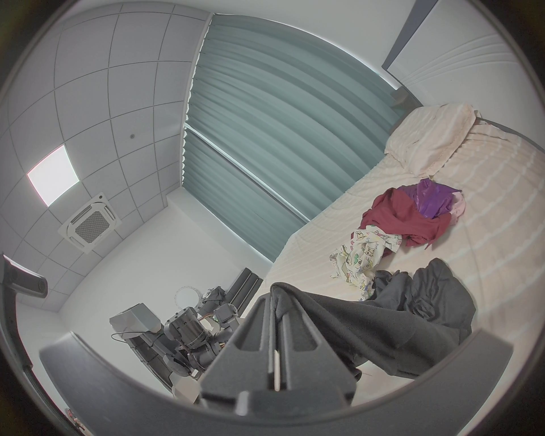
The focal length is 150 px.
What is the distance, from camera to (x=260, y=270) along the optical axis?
3033mm

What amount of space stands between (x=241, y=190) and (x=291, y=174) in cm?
95.8

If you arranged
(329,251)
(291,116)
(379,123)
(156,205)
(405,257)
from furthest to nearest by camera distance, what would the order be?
(156,205)
(291,116)
(379,123)
(329,251)
(405,257)

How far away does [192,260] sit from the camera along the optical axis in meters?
2.79

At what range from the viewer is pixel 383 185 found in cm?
72.1

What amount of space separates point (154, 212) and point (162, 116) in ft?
7.17

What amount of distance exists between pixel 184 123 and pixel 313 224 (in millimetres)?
2593

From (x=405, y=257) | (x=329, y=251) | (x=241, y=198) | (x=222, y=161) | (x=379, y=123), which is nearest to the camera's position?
(x=405, y=257)

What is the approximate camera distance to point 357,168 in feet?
4.50

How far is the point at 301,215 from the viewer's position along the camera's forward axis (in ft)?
6.77

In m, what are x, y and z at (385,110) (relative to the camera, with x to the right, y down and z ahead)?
(1.033, -0.978, 0.935)

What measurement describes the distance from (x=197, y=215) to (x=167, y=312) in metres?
2.08

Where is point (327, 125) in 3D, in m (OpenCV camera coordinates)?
(0.554, -0.921, 1.265)

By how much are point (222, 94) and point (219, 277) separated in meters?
3.17

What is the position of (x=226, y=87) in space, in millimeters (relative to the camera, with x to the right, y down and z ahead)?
(-558, -1622, 1404)

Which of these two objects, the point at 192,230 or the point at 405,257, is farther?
the point at 192,230

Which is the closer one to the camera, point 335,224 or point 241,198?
point 335,224

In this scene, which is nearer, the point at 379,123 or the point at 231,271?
the point at 379,123

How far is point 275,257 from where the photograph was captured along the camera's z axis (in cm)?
309.0

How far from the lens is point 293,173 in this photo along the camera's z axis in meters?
1.77

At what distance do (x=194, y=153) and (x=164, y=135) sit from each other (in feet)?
2.06

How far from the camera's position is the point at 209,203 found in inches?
119.70

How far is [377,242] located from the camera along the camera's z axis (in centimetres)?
41.7
